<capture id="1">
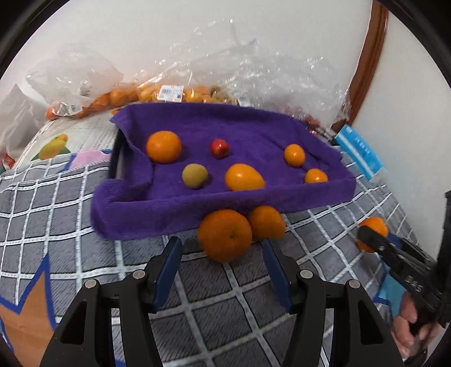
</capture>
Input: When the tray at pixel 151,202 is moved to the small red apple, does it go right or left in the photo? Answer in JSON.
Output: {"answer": "right"}
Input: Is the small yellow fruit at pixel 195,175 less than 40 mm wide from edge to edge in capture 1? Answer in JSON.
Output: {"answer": true}
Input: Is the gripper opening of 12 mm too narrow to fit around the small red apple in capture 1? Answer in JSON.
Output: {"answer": true}
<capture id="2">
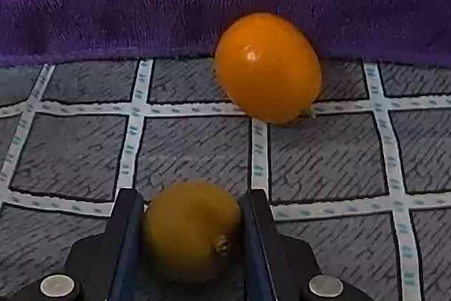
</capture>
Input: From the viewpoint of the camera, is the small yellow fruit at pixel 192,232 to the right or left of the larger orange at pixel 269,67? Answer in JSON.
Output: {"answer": "left"}
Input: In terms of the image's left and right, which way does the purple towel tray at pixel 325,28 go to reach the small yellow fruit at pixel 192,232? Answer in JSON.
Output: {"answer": "left"}
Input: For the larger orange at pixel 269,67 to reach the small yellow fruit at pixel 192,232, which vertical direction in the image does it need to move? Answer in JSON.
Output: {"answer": "down"}
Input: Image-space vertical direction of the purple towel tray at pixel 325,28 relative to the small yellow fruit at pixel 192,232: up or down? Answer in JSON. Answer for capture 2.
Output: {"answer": "up"}
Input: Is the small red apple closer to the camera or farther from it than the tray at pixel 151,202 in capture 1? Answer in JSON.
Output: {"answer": "farther"}
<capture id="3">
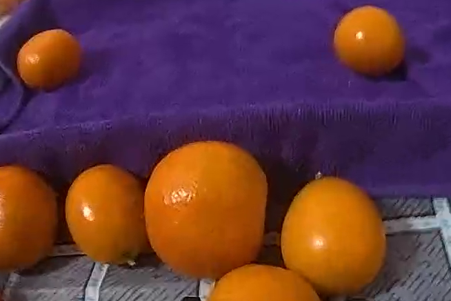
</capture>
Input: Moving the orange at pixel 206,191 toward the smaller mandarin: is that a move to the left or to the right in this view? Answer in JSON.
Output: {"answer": "right"}
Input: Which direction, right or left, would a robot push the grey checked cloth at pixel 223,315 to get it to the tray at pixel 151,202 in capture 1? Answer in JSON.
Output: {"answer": "left"}
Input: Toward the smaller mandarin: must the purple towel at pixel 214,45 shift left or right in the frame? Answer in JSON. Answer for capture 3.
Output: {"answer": "right"}
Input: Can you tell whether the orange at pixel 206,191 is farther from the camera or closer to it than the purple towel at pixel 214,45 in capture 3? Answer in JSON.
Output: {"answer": "closer"}
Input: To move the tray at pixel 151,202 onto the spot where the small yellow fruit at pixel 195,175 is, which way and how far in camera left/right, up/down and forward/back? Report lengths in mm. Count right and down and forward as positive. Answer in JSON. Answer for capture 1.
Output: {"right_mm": 23, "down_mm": -24, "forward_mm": 50}
